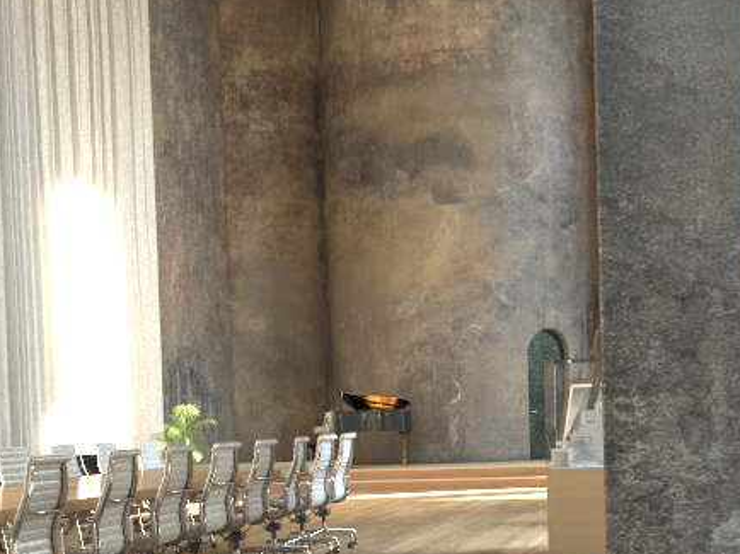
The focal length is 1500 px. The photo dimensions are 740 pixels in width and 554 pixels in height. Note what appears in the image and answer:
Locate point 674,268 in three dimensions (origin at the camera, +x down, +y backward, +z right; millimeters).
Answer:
(-20, -4551, 909)

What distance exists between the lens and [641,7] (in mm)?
4638

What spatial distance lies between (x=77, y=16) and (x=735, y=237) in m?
17.6

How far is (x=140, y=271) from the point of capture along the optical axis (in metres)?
22.6

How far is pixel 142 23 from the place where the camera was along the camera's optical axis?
23.4 m

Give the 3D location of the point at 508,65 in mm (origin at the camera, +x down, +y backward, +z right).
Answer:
(-3555, -26580, 2375)

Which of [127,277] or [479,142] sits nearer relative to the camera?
[127,277]

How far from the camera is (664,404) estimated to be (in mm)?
4519

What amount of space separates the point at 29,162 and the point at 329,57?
9862mm

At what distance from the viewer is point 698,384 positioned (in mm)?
4504

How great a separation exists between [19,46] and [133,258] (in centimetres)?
417

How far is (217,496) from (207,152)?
56.1 ft

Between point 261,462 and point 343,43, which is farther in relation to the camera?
point 343,43

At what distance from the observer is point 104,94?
71.3ft

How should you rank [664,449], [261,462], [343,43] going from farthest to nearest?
[343,43] → [261,462] → [664,449]

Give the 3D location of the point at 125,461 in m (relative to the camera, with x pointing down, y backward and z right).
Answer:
(1.01, -8.23, -1.36)

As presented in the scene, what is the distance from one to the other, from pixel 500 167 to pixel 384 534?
12.7m

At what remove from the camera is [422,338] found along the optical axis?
2621cm

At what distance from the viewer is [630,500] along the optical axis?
4515 mm

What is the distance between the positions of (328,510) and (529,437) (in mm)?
13104

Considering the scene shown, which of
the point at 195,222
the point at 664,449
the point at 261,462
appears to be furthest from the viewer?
the point at 195,222

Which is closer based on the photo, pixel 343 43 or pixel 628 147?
pixel 628 147

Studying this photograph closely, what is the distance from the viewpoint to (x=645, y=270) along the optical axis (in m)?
4.57
